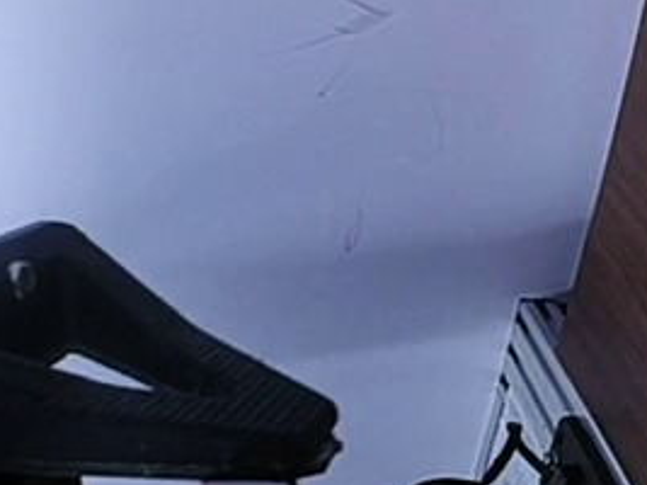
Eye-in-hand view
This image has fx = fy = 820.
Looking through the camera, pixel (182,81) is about 51 centimetres away.
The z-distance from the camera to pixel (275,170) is 55 centimetres.
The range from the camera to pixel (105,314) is 14 centimetres.
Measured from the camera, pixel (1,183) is 53 centimetres away.
